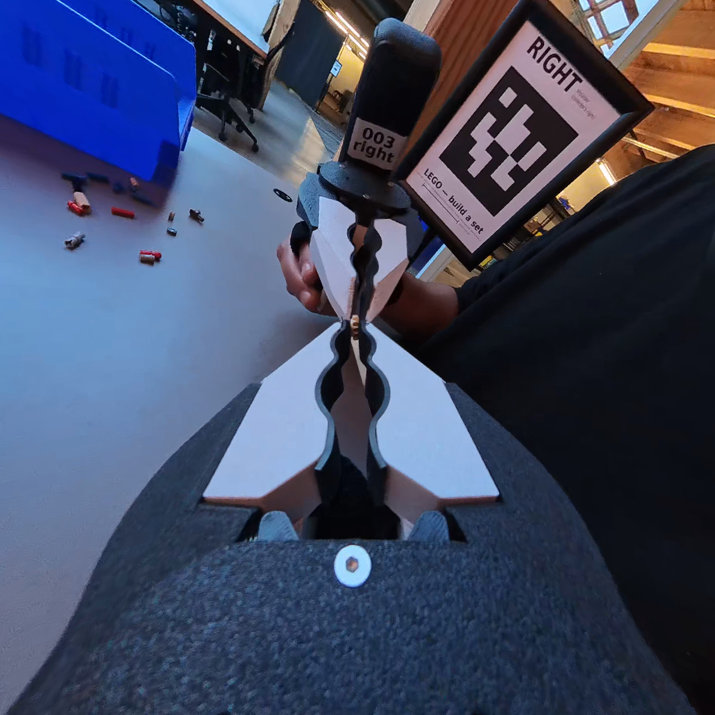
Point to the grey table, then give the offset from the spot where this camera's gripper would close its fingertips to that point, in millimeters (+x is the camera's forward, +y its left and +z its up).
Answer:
(116, 367), offset (24, 142, -20)

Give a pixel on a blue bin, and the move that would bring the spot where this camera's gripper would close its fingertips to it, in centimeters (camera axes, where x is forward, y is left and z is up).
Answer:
[97,85], offset (9.6, 21.6, 21.1)

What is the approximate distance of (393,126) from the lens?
20.9 cm

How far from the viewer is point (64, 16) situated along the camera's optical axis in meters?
0.217

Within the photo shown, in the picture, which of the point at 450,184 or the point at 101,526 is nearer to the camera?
the point at 101,526

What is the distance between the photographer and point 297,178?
3.030 meters

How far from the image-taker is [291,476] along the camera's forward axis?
0.067 metres

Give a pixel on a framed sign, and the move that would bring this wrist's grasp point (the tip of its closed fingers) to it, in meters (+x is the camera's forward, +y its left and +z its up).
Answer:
(514,127), offset (0.334, -0.255, 0.358)

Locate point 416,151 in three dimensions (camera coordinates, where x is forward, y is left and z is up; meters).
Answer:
(0.566, -0.111, 0.388)

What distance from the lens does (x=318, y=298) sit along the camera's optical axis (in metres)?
0.215

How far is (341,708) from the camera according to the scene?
0.121ft

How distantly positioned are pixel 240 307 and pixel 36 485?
0.177 m

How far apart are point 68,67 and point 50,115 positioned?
0.153 ft

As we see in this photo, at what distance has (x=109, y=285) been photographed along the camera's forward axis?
0.209m

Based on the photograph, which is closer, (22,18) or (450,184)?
(22,18)

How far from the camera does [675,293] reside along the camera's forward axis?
0.749 feet

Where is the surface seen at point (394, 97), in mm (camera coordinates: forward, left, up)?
(192, -24, 167)

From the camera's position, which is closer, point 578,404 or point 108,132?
point 578,404

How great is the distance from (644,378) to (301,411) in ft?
0.858

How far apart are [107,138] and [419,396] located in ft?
1.249
